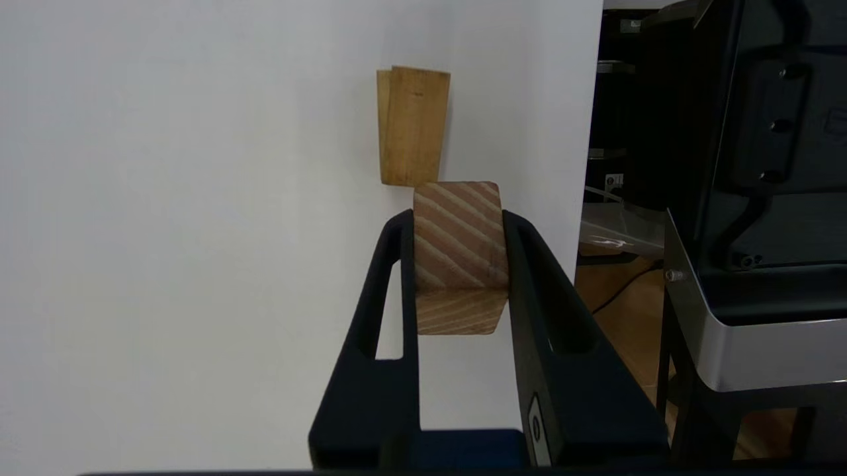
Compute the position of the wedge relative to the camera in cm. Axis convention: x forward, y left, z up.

(11.1, -0.8, -0.4)

